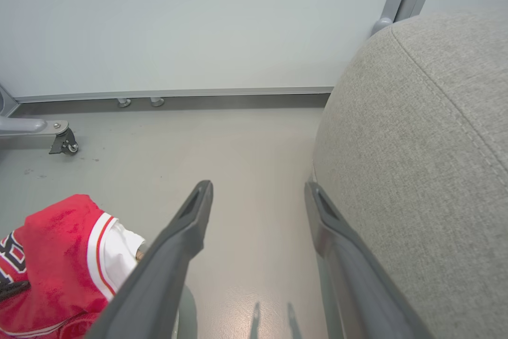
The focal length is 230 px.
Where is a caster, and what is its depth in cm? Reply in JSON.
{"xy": [64, 145], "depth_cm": 54.2}
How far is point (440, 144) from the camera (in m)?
0.147
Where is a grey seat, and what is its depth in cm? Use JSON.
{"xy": [432, 156], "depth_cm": 15.0}
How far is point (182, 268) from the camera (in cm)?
7.7
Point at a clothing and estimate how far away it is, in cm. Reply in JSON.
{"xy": [68, 252], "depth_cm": 24.7}
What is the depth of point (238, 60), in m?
0.538
